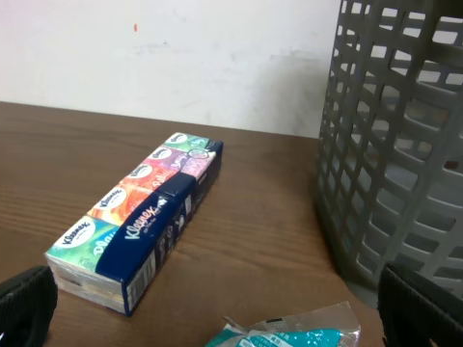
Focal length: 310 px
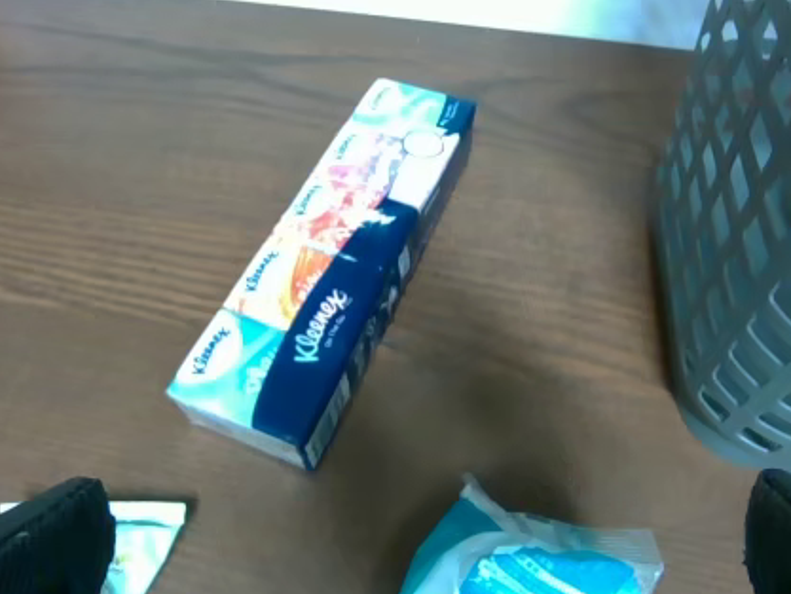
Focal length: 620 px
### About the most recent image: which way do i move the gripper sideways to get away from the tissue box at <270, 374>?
right

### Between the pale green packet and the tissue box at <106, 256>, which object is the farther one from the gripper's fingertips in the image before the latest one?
tissue box

